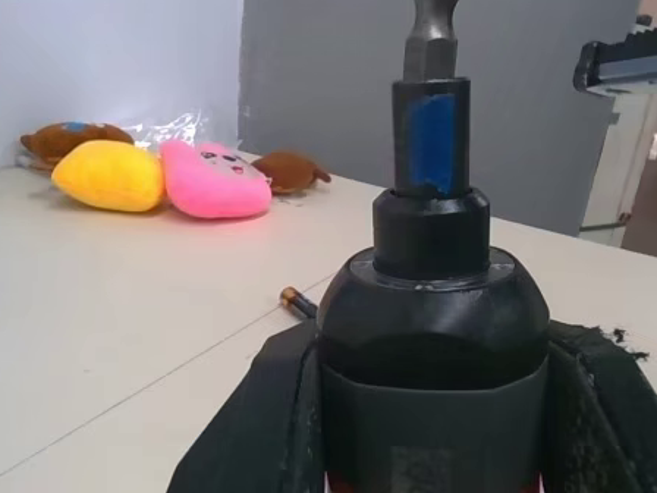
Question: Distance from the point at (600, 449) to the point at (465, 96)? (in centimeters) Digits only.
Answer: 4.8

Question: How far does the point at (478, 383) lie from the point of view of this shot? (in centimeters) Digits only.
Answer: 7.3

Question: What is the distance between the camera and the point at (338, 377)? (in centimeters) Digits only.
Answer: 8.0

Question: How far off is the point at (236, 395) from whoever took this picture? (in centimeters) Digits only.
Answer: 7.4

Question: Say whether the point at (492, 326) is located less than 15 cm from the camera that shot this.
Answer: yes

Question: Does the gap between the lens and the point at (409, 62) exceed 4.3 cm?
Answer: yes

